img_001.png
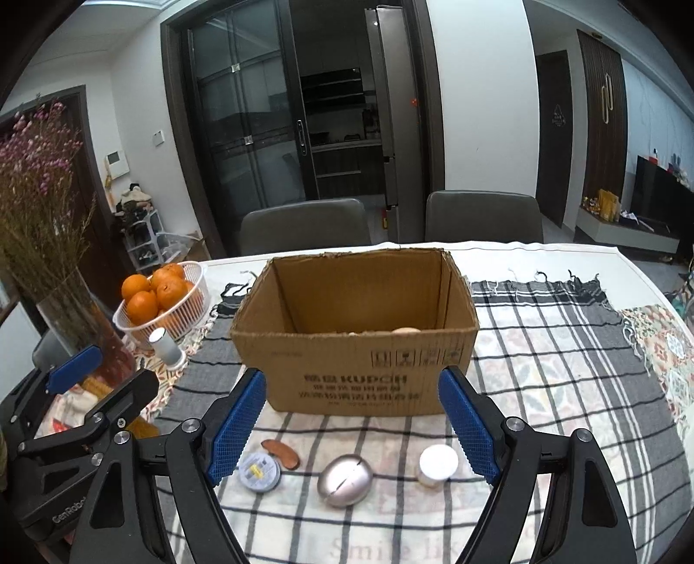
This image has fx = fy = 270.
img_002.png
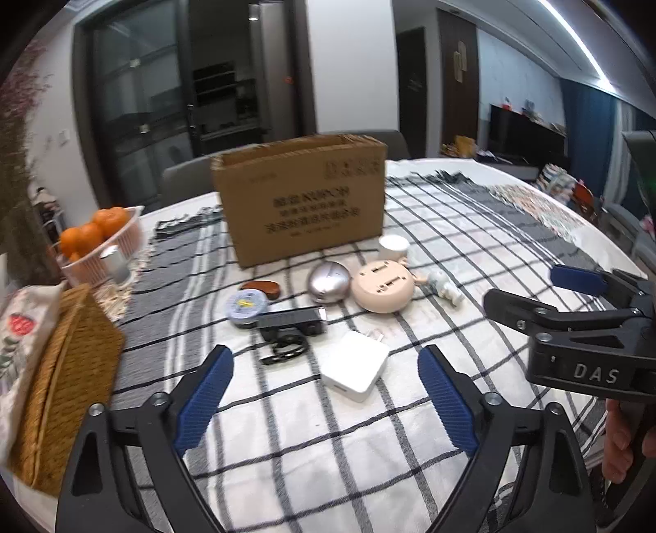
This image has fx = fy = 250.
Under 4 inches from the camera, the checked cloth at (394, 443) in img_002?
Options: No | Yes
No
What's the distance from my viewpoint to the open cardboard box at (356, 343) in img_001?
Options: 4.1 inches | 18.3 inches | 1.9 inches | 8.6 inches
8.6 inches
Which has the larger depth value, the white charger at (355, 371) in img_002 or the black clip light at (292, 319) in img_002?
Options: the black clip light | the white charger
the black clip light
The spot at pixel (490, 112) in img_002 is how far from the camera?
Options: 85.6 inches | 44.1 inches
85.6 inches
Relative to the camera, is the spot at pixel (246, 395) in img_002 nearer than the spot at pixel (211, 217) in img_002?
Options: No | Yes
Yes
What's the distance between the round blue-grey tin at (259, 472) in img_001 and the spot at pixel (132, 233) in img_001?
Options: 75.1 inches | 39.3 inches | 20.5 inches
75.1 inches
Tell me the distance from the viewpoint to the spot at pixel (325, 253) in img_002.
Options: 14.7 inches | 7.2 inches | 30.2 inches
14.7 inches
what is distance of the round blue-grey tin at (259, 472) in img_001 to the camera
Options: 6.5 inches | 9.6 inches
9.6 inches
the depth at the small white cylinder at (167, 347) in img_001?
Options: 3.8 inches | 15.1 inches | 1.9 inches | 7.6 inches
15.1 inches
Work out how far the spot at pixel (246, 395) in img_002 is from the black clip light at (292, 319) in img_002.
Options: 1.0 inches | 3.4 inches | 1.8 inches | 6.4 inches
3.4 inches
